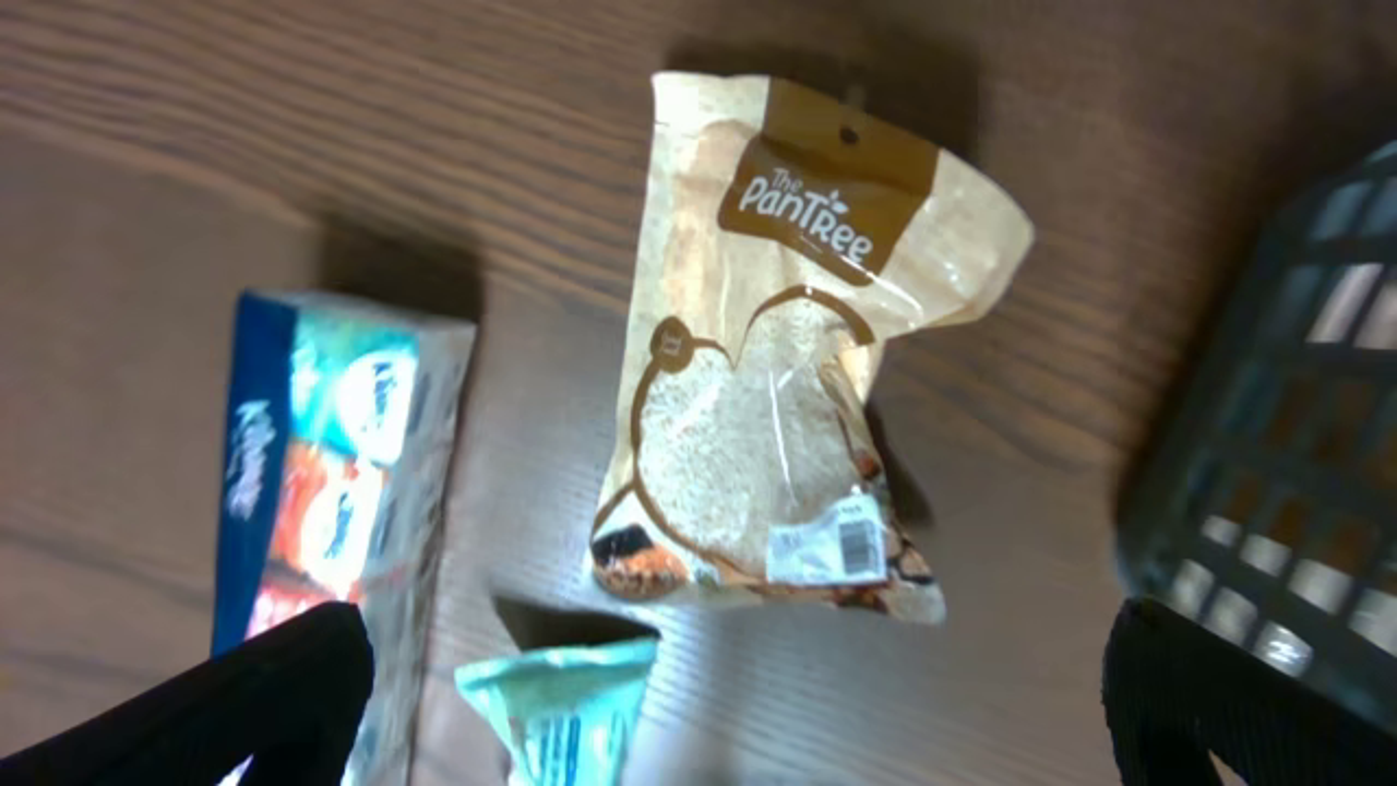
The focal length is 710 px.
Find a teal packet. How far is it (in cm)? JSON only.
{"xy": [555, 697], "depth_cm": 30.5}
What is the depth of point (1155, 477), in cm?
29.9
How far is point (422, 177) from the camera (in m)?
0.30
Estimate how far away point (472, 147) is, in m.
0.29
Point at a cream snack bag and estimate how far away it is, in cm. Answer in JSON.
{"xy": [832, 239], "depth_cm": 25.0}
